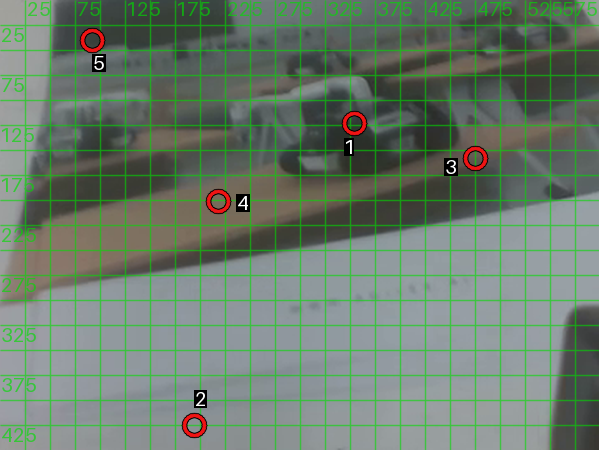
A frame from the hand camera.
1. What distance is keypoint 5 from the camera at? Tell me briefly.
Roughly 440 millimetres.
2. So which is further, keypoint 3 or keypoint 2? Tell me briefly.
It's keypoint 3.
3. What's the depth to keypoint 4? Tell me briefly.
347 millimetres, roughly.
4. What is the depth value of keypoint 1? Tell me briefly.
Close to 368 millimetres.
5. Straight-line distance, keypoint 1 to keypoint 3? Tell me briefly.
approx 48 millimetres
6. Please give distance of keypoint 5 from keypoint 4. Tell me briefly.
Estimated: 135 millimetres.
